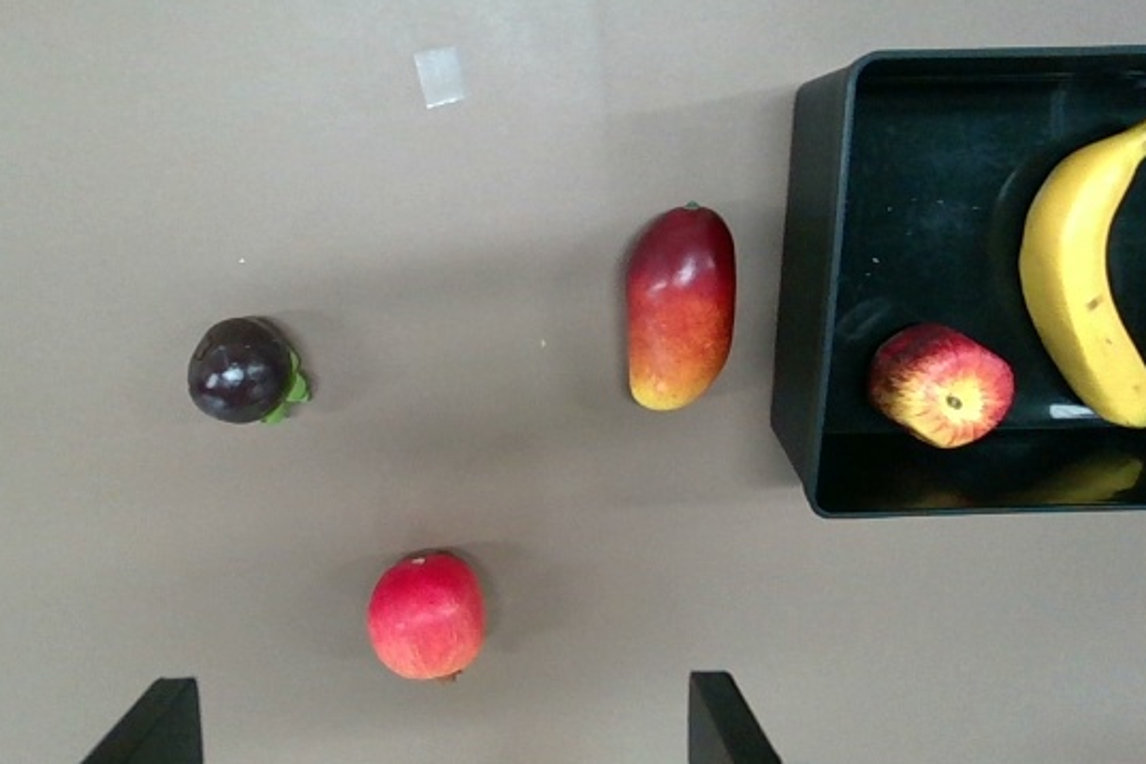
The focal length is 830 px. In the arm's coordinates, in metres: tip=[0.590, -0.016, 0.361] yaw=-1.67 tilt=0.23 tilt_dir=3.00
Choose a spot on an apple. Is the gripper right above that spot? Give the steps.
Apple: at (937, 383)
Going straight down, the gripper lands at: (489, 295)
Error right in the picture: about 0.252 m
Error up in the picture: about -0.039 m
Picture right, in the arm's axes = (cos(yaw), sin(yaw)) = (cos(-1.67), sin(-1.67)) = (-0.099, -0.995)
Picture up, in the arm's axes = (-sin(yaw), cos(yaw)) = (0.995, -0.099)
Move = error right * picture right + error up * picture up = 0.252 * (-0.099, -0.995) + (-0.039) * (0.995, -0.099) = (-0.064, -0.247) m
New position = tip + move = (0.590, -0.016) + (-0.064, -0.247) = (0.526, -0.263) m
Distance to move = sqrt((-0.064)^2 + (-0.247)^2) = 0.255 m
Lined up (within 0.02 m)? 0.255 >= 0.02, so no
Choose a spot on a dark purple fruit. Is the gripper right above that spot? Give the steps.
Dark purple fruit: at (246, 380)
Going straight down, the gripper lands at: (489, 295)
Error right in the picture: about -0.139 m
Error up in the picture: about -0.036 m
Picture right, in the arm's axes = (cos(yaw), sin(yaw)) = (cos(-1.67), sin(-1.67)) = (-0.099, -0.995)
Picture up, in the arm's axes = (-sin(yaw), cos(yaw)) = (0.995, -0.099)
Move = error right * picture right + error up * picture up = -0.139 * (-0.099, -0.995) + (-0.036) * (0.995, -0.099) = (-0.022, 0.142) m
New position = tip + move = (0.590, -0.016) + (-0.022, 0.142) = (0.568, 0.126) m
Distance to move = sqrt((-0.022)^2 + 0.142^2) = 0.144 m
Lined up (within 0.02 m)? 0.144 >= 0.02, so no
